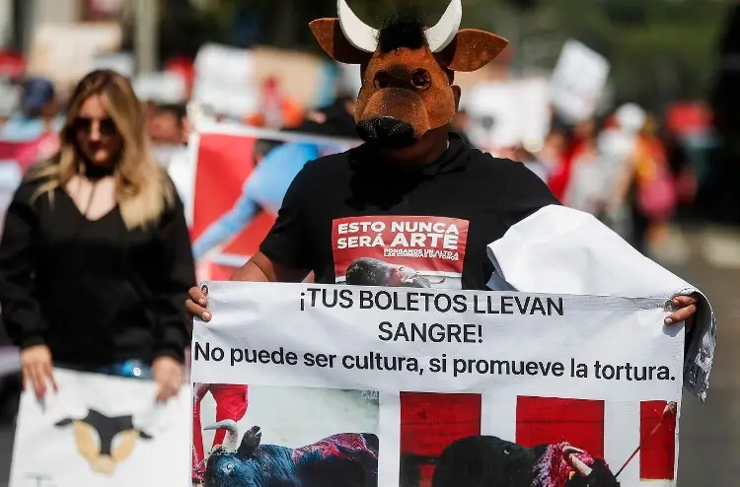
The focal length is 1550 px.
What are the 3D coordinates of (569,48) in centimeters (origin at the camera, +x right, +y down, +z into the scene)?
(218, -213, 1692)

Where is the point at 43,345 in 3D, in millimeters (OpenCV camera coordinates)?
(-1123, 352, 5332)

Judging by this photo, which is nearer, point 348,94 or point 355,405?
point 355,405

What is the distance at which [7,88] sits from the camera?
56.5 ft

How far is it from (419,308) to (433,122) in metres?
0.60

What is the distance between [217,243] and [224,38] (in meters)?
22.7

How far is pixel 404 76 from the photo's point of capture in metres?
4.18

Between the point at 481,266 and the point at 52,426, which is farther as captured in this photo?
the point at 52,426

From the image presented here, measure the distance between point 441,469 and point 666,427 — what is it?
56 cm

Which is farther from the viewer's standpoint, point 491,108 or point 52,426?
point 491,108

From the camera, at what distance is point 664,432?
3.77 m

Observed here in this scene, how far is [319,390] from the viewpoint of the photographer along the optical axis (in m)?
3.84

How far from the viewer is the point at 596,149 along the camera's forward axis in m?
17.0

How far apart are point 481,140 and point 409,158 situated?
1253 centimetres

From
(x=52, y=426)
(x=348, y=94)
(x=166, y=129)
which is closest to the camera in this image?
(x=52, y=426)

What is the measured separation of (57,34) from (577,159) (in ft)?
25.1

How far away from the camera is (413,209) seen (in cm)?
407

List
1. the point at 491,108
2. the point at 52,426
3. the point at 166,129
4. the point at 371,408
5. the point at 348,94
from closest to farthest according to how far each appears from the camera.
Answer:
the point at 371,408, the point at 52,426, the point at 166,129, the point at 348,94, the point at 491,108

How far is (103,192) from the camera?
217 inches

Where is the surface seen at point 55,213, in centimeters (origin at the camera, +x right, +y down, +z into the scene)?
(-110, -11, 542)

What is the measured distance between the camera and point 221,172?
26.6ft

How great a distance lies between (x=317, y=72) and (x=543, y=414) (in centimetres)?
1457

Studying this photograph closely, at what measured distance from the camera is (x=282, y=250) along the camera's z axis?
425cm
